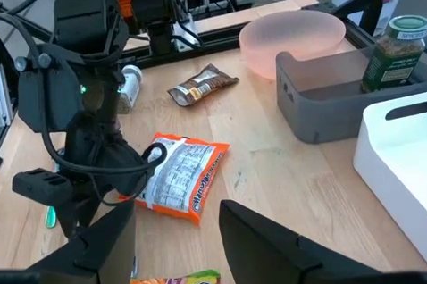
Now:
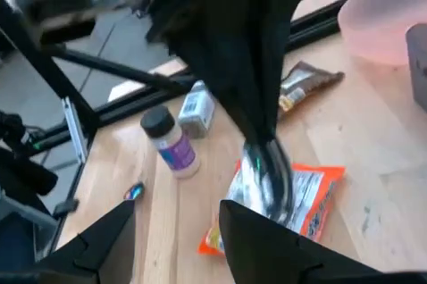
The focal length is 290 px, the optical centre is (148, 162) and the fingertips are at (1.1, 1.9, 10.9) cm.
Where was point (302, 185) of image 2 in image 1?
[199, 154]
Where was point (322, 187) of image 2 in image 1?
[213, 157]
